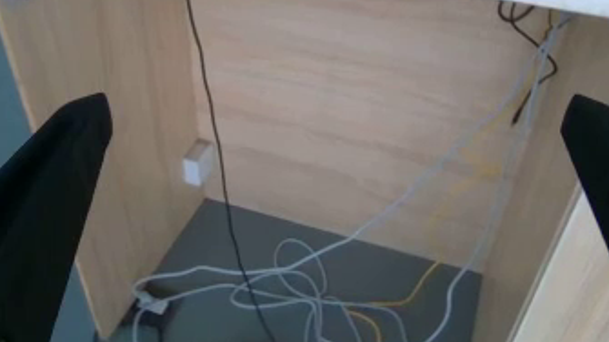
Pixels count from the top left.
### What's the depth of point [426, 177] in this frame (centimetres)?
About 117.8 cm.

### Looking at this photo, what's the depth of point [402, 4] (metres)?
0.953 m or so.

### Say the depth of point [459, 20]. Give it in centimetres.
Somewhere near 94.3 cm.

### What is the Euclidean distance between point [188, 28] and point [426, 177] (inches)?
They're about 21.3 in apart.

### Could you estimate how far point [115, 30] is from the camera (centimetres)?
Somewhere near 92.1 cm.

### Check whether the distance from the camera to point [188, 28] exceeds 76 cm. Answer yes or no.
yes

